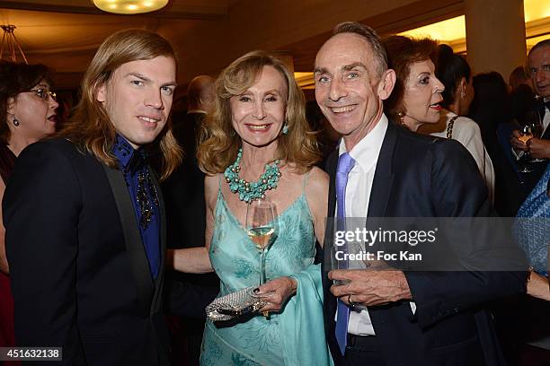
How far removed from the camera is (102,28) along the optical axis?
12.4 metres

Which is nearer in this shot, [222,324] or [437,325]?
[437,325]

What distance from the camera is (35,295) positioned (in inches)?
58.2

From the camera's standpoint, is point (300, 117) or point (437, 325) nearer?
point (437, 325)

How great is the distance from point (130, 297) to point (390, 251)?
2.70 ft

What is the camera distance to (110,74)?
5.83 feet

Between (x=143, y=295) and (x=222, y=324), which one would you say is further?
(x=222, y=324)

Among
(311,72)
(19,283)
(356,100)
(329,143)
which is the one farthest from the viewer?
(311,72)

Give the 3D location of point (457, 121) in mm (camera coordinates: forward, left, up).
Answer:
(3119, -1061, 357)

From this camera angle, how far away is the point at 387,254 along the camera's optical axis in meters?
1.68

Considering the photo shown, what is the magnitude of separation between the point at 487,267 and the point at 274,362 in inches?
38.4

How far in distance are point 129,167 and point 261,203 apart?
0.45 m

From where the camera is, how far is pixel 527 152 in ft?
10.7

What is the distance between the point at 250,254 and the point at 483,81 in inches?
98.9

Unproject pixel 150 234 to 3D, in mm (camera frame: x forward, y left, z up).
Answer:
(1840, 426, -177)

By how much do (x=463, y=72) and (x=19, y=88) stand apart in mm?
2636

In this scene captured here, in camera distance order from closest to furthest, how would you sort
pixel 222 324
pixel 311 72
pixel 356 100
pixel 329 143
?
1. pixel 356 100
2. pixel 222 324
3. pixel 329 143
4. pixel 311 72

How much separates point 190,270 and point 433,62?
1.75 meters

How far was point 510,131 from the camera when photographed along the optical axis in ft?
11.8

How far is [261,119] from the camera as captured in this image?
2297mm

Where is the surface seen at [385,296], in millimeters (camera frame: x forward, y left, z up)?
(1562, -323, -331)

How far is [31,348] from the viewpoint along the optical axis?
147 centimetres

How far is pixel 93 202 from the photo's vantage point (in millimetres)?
1586
